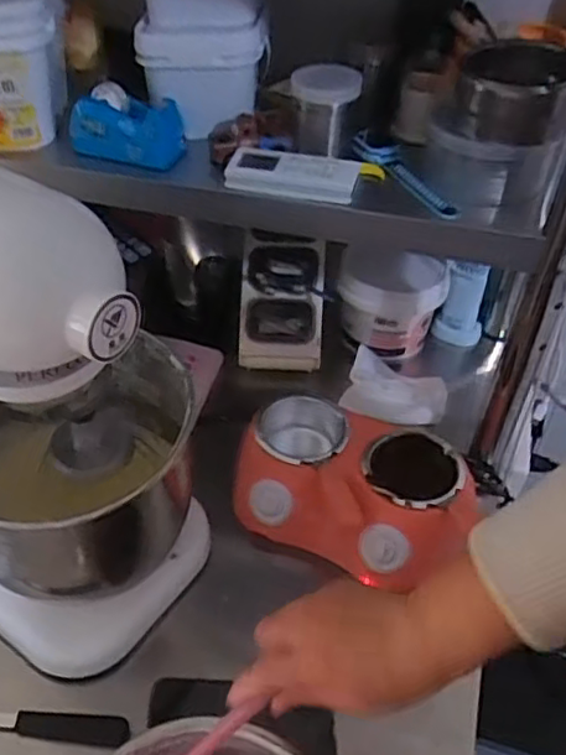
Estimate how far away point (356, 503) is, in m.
0.72
